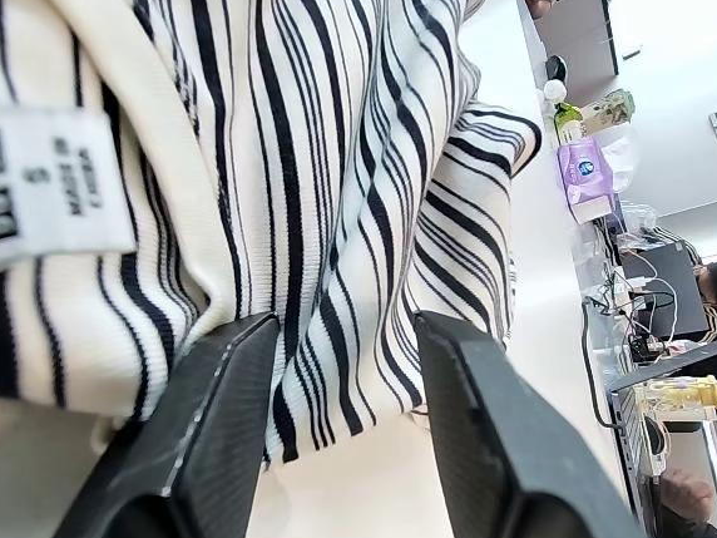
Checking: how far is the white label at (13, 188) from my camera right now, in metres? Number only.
0.057
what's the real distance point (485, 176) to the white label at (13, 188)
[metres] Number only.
0.145
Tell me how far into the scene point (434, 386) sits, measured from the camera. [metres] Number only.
0.081
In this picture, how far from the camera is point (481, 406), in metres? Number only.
0.060
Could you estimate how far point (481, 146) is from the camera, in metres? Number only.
0.157
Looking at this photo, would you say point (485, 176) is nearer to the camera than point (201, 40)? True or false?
False
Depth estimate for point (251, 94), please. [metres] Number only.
0.102
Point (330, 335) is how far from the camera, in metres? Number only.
0.104
